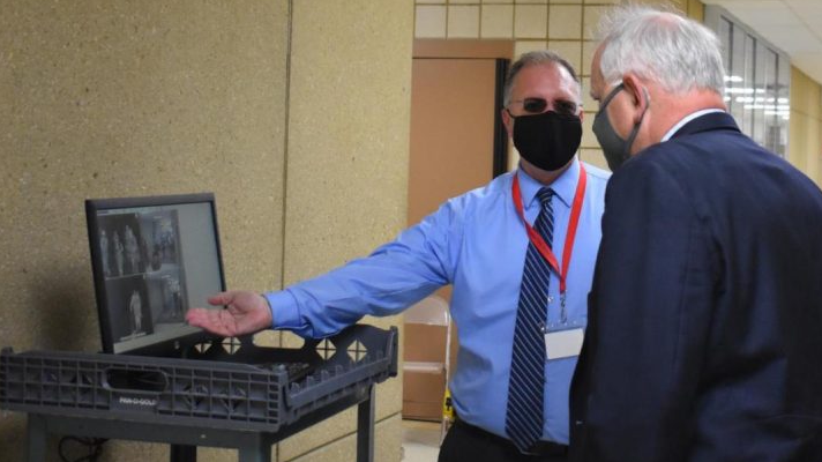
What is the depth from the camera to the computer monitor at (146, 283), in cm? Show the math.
Edges: (150, 196), (150, 350)
Actual size across the line of sight ≈ 27.1 cm
Size in pixels = 350 - 196 = 154 px
Focal length ≈ 1190 px
Distance = focal length · actual size / size in pixels = 1190 · 27.1 / 154 = 209.4 cm
